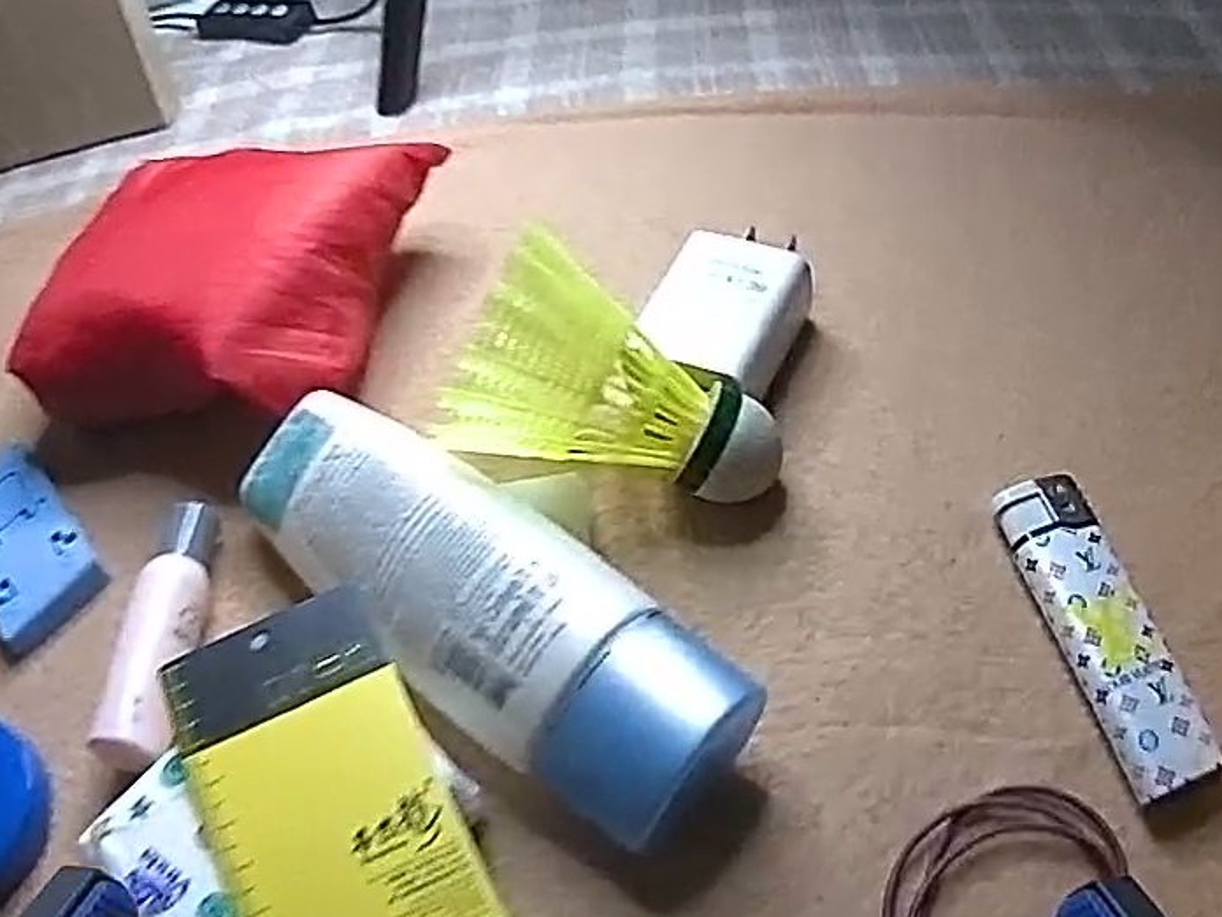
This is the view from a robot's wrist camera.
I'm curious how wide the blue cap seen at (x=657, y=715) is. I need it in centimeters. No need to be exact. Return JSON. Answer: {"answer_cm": 3}
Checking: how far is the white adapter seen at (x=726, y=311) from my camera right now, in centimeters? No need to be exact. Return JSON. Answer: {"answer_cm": 26}
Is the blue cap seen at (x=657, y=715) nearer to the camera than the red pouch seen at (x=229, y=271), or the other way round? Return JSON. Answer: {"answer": "blue cap"}
